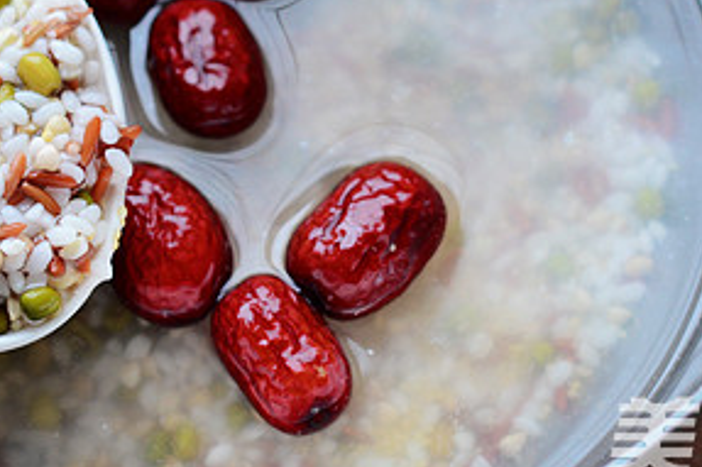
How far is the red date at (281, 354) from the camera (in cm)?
45.0
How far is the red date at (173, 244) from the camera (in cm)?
45.8
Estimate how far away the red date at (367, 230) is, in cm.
45.7
